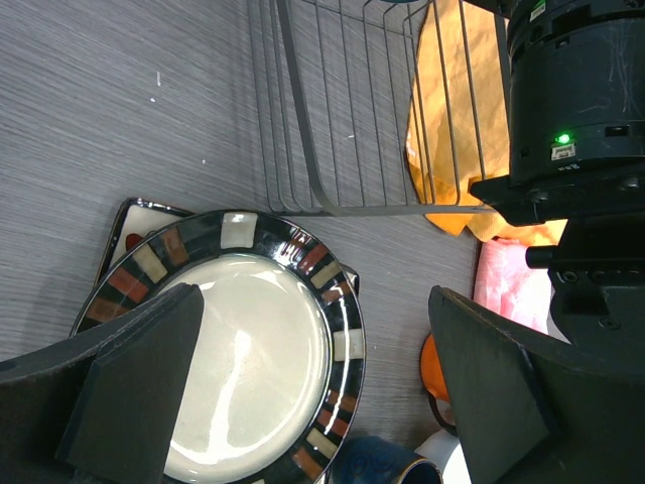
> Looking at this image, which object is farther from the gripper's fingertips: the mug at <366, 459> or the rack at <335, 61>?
rack
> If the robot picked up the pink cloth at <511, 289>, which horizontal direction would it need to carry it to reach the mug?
left
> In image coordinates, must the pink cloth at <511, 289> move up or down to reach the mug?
down
